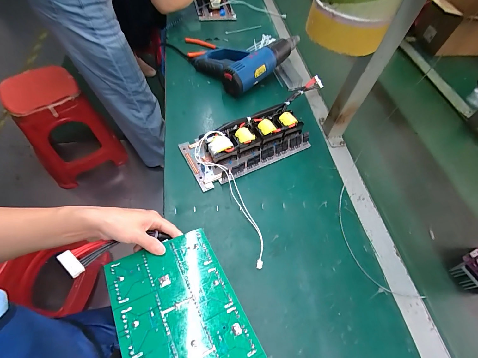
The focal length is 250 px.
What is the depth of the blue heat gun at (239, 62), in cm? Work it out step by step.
Edge pixels: (191, 60), (298, 42)
True size ≈ 32.4 cm
Apparent size = √((298 - 191)² + (60 - 42)²) = 109 px
Distance = focal length × true size / apparent size = 250 × 32.4 / 109 = 74.3 cm
